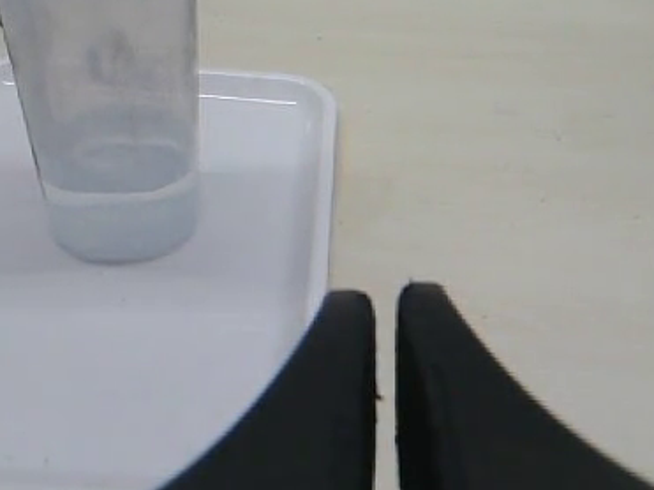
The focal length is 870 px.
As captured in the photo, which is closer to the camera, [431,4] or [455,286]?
[455,286]

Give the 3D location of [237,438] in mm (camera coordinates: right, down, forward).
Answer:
(-8, 17, 80)

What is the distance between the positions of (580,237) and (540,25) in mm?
215

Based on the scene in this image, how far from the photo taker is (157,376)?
13.81 inches

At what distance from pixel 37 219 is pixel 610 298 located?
0.265 metres

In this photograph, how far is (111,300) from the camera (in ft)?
1.235

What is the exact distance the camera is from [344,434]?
0.262 ft

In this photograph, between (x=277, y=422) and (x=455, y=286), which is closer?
(x=277, y=422)

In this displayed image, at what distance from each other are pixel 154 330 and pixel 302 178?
0.118m

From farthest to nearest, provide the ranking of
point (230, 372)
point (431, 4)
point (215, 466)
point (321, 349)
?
1. point (431, 4)
2. point (230, 372)
3. point (321, 349)
4. point (215, 466)

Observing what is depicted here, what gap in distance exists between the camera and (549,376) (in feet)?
1.190

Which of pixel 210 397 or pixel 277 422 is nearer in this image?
pixel 277 422

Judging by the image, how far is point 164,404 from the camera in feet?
1.124

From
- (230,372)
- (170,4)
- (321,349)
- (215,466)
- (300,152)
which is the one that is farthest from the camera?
(300,152)

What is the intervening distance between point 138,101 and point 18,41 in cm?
4.7

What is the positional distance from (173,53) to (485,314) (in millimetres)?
175

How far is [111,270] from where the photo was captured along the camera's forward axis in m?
0.389

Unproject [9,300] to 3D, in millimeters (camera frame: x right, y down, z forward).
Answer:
(-132, 22, 373)

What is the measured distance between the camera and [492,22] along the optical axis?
1.899ft

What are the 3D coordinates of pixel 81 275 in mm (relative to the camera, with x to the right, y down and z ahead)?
(-106, 13, 386)

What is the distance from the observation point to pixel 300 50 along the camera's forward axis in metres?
0.534

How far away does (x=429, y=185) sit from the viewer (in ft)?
1.462

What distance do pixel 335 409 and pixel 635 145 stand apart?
443 mm
